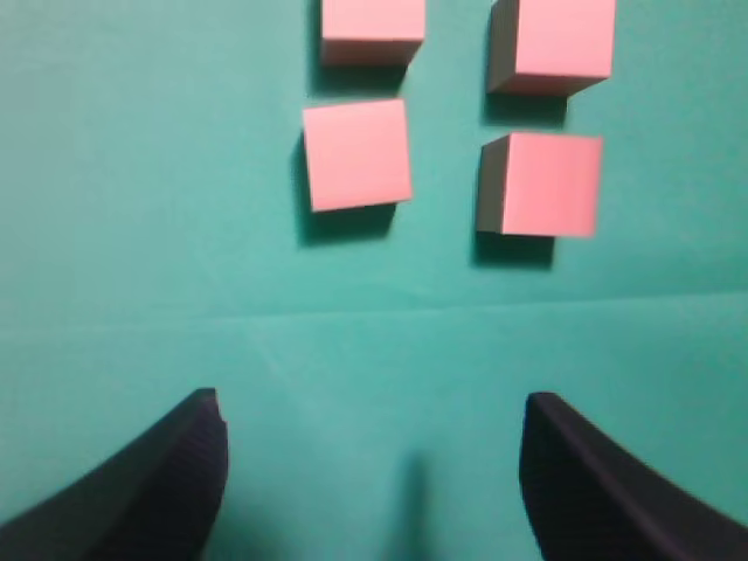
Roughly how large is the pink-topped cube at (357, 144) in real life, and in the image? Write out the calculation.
True span ≈ 3.0 cm
Opposite edges: (353, 103), (363, 206)
Span in the image = sqrt((363 - 353)^2 + (206 - 103)^2) = 103 px
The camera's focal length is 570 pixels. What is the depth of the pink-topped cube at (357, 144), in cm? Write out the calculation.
Depth = focal length * true span / span in the image = 570 * 3.0 / 103 = 16.6 cm
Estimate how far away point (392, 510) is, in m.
0.210
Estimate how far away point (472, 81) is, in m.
0.199
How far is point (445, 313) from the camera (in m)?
0.205
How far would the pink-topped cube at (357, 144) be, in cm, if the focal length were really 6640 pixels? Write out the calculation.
Depth = focal length * true span / span in the image = 6640 * 3.0 / 103 = 193.4 cm
